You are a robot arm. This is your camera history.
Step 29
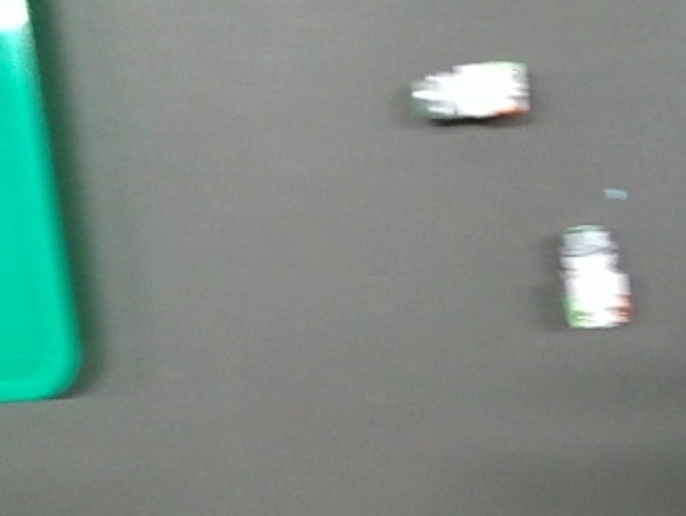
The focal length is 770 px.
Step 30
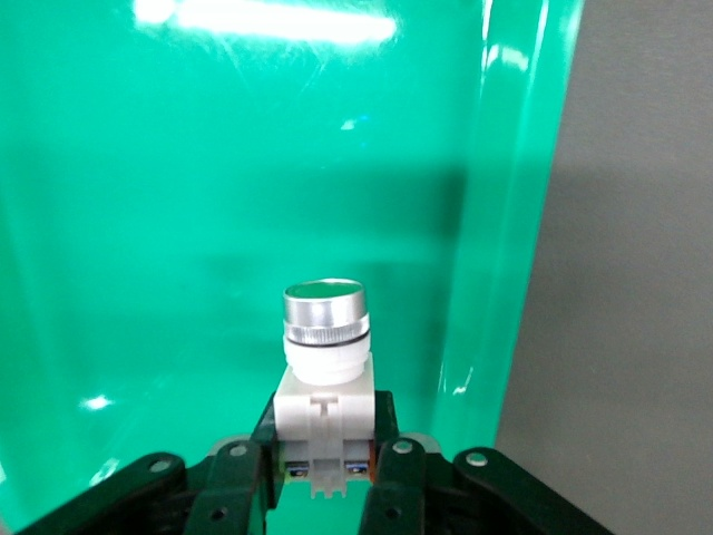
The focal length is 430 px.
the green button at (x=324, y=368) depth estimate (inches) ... 5.2
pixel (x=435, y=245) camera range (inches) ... 8.0
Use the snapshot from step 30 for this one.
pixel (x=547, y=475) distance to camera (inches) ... 10.1
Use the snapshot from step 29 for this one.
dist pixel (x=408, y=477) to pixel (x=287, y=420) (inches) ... 3.8
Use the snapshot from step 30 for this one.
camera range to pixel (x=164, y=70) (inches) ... 7.1
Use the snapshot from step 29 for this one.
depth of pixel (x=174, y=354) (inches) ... 22.0
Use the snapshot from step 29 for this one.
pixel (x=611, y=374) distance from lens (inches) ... 20.4
